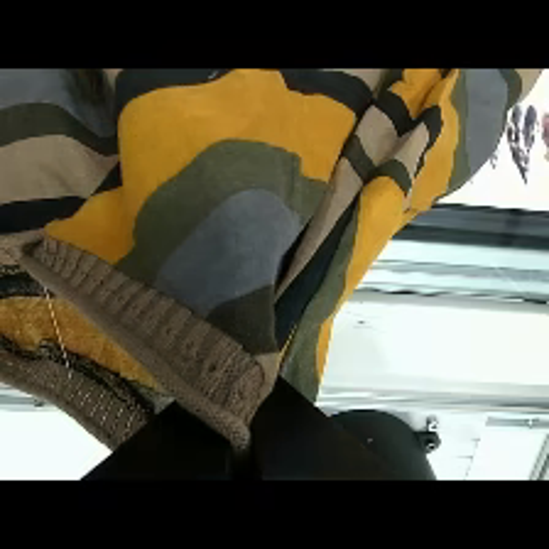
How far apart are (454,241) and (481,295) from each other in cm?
4.9

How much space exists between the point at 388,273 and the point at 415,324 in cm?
4.8

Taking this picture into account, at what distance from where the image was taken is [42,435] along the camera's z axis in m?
0.438

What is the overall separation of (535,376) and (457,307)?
9.2 centimetres

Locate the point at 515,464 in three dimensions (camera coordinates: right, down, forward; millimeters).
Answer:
(230, 132, 468)

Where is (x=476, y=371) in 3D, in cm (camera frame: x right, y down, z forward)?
(18.0, 5.0, 42.5)

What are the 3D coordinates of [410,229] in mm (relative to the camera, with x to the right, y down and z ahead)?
(114, -50, 372)

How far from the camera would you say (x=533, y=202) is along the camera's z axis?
1.202 feet

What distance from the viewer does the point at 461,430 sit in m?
0.449

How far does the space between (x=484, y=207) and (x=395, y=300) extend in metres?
0.083

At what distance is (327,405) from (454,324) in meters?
0.112

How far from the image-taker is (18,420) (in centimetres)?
43.1

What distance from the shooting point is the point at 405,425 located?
1.448 ft

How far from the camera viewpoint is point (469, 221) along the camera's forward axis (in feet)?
1.217

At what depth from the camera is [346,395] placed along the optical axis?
0.430 m

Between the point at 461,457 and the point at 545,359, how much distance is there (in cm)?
10.4

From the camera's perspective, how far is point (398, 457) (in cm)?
41.9

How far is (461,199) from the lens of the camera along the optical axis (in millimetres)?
364
